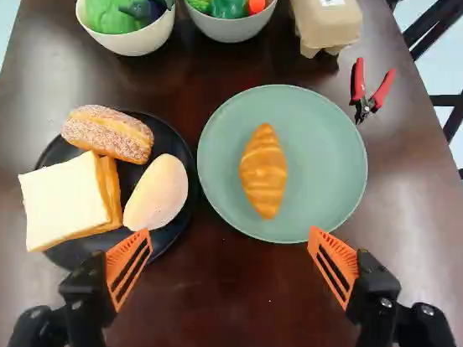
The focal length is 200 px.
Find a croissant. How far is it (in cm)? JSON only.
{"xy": [263, 164], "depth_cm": 27.2}
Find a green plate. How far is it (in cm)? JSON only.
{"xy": [323, 147], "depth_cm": 32.2}
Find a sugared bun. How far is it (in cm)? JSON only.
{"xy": [101, 130], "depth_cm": 27.0}
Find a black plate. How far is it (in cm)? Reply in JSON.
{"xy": [67, 254], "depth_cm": 28.0}
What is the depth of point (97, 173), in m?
0.28
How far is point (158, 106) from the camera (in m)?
0.35
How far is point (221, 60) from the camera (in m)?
0.37
